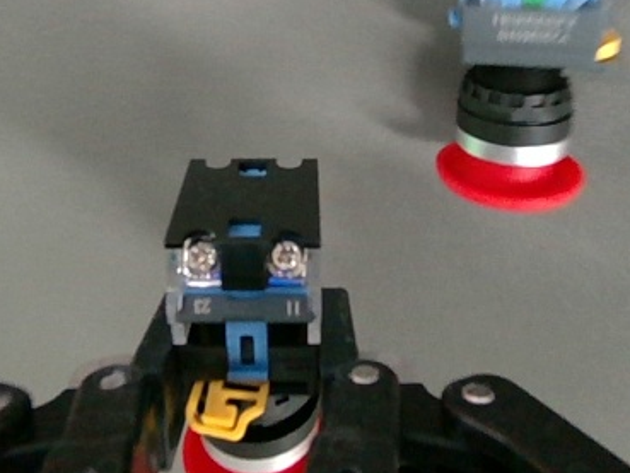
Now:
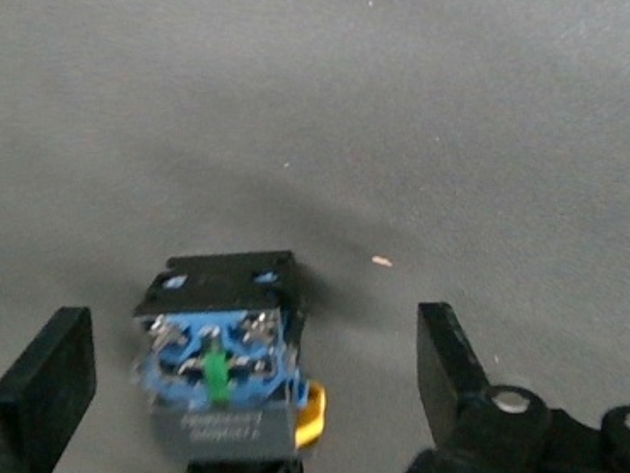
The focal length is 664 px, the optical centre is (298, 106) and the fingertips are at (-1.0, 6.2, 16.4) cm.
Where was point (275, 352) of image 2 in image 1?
out of view
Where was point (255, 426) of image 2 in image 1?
[566, 29]
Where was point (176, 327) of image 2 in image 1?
out of view
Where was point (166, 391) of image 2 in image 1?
out of view
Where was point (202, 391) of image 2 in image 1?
out of view
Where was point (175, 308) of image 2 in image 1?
out of view
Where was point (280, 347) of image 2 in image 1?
out of view
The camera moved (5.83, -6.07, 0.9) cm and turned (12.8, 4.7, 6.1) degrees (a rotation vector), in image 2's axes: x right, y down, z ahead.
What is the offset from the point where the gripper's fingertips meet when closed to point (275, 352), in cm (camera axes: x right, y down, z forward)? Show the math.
Match in image 1: out of view, so can't triangulate
Depth by eye ≈ 14.8 cm
Right of the camera = (x − centre x) × depth / focal length = (275 − 298) × 14.8 / 664 = -0.5 cm
Down from the camera = (y − centre y) × depth / focal length = (352 − 106) × 14.8 / 664 = 5.5 cm
Offset = (right, down, depth) − fingertips = (-0.5, 5.5, 14.8) − (-1.0, 6.2, 16.4) = (0.5, -0.7, -1.6) cm
Would closing now pinch that exact spot? yes
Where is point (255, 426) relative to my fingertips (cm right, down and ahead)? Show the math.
Match in image 1: (566, 29)
Lens distortion: small
With the camera's turn undone = (566, 29) rotated by (-12.8, -4.7, -6.1) degrees = (502, 153)
Parallax in y = 153 − 426 = -273 px
Pixels from centre = 153 − 106 = 47 px
Depth = (focal length × move down − pixels from centre × move ahead) / parallax = (664 × (-6.07) − 47 × 0.9) / (-273) = (-4030.48 − 42.3) / (-273) = -4072.78 / (-273) = 14.9 cm
Right of the camera = (x − centre x) × depth / focal length = (255 − 298) × 14.9 / 664 = -1.0 cm
Down from the camera = (y − centre y) × depth / focal length = (426 − 106) × 14.9 / 664 = 7.2 cm
Offset = (right, down, depth) − fingertips = (-1.0, 7.2, 14.9) − (-1.0, 6.2, 16.4) = (0.0, 1.0, -1.5) cm
Would closing now pinch that exact spot? yes
